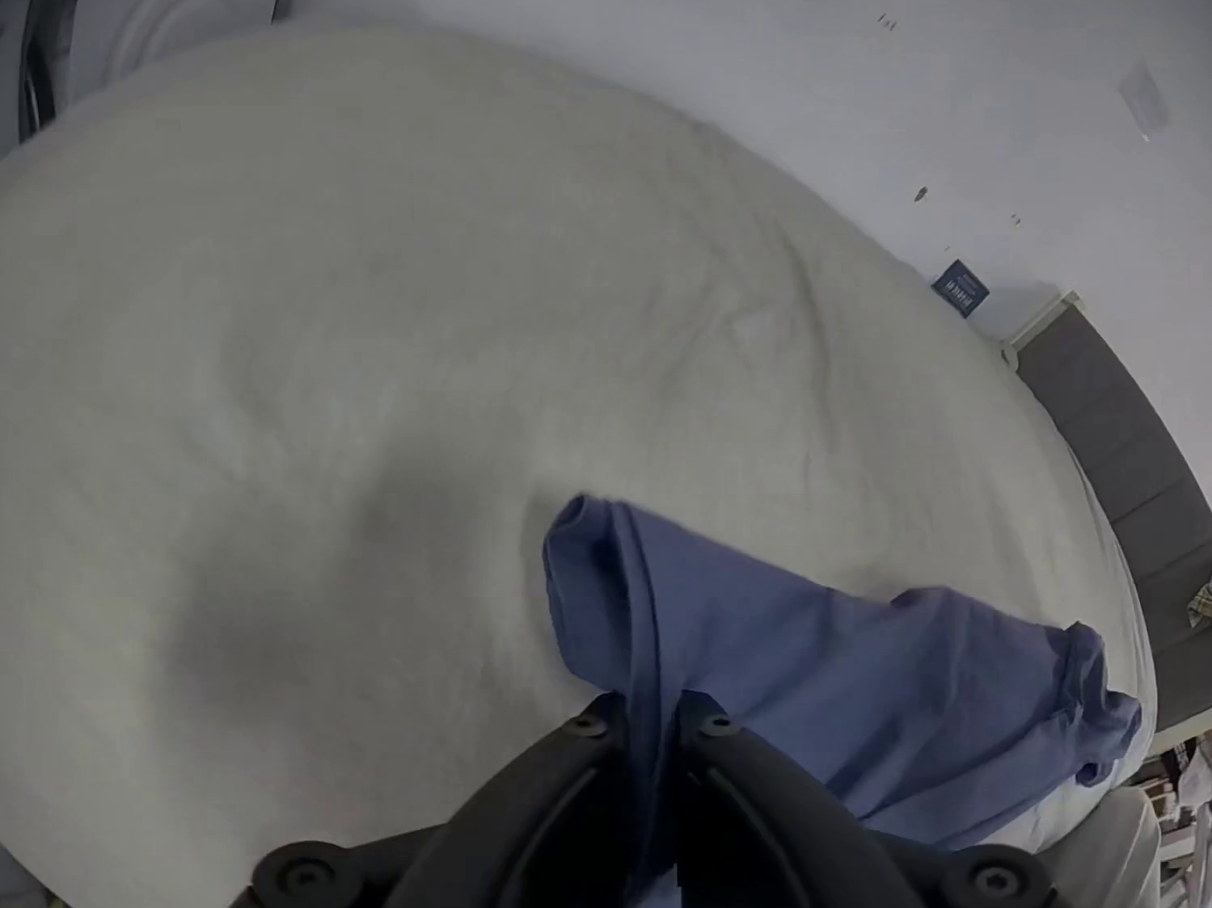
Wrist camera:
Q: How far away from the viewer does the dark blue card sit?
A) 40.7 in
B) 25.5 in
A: A
